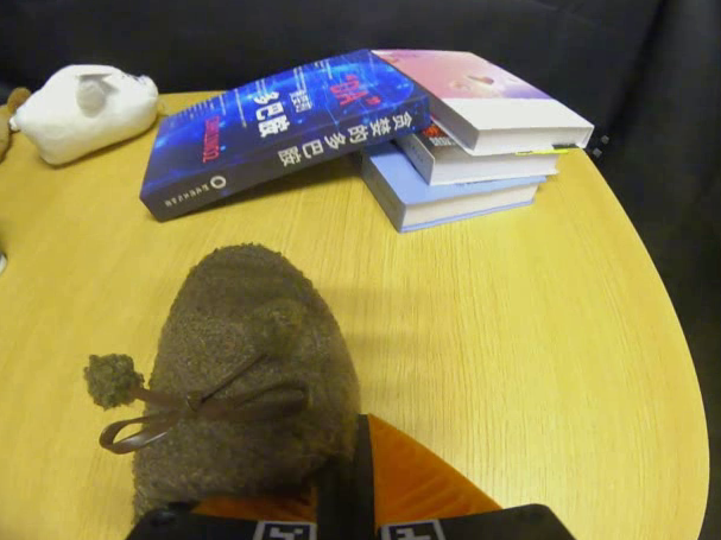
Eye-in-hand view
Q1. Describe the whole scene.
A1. A fuzzy brown slipper with a bow and pom-poms sits on a light wooden table, close to the gripper's orange fingers. Behind it are a small stack of books with a dark blue book leaning on it, and a soft white object lies at the far left. The background is dark.

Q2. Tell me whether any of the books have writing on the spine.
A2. Yes, at least one does.

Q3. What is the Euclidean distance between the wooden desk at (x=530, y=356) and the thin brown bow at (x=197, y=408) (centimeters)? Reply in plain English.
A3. ~23 cm

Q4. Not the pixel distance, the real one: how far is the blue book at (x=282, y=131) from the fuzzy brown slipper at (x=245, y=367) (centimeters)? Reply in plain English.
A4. About 26 cm.

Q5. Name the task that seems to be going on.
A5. Picking up or placing a fuzzy slipper

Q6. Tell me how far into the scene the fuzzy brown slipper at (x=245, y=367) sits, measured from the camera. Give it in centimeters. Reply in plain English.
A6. 12 cm, roughly.

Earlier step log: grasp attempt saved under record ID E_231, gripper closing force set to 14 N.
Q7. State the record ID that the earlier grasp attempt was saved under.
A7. The grasp attempt was saved under record ID E_231.

